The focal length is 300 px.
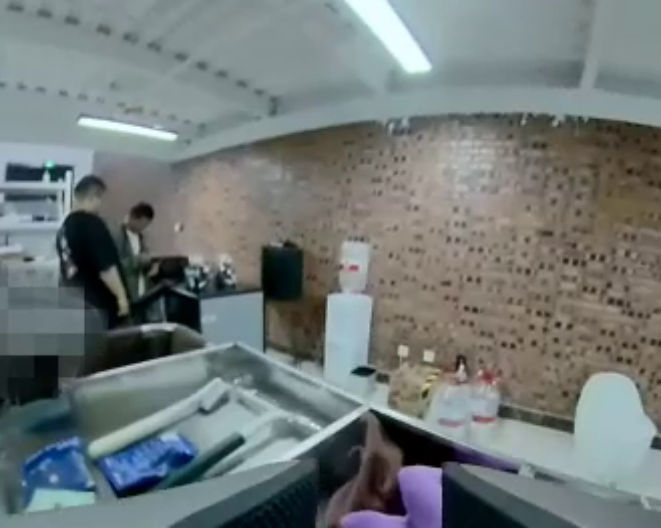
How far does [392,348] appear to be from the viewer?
347.1 centimetres

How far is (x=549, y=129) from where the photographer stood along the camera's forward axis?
2.522 meters

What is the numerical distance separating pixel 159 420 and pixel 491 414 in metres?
2.618

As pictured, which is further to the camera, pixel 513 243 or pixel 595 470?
pixel 513 243

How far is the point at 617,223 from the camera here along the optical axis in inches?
84.70

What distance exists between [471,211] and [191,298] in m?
2.691

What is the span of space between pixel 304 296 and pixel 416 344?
176.6cm

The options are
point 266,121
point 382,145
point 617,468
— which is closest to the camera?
point 617,468

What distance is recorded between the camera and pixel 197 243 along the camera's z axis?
597.0cm

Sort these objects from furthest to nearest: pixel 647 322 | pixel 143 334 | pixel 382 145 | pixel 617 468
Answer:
pixel 382 145, pixel 647 322, pixel 617 468, pixel 143 334

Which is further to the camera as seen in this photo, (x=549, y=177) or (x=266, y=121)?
(x=266, y=121)

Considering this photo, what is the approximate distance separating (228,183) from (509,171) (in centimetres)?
447.2

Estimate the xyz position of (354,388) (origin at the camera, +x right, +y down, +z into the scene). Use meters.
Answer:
(0.256, 1.413, 3.244)

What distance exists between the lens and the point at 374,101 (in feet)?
11.901

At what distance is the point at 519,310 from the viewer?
267.3 cm

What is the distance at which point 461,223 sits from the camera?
9.963ft

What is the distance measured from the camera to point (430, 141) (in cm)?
325.3

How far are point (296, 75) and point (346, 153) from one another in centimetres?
125.0

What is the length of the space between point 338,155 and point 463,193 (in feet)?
5.708

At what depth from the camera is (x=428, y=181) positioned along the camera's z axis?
10.706 feet

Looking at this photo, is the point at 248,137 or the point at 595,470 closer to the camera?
the point at 595,470

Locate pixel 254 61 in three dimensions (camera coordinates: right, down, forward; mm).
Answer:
(-972, -2520, 3543)

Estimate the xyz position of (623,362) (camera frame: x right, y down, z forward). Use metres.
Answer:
(2.878, 0.853, 2.073)
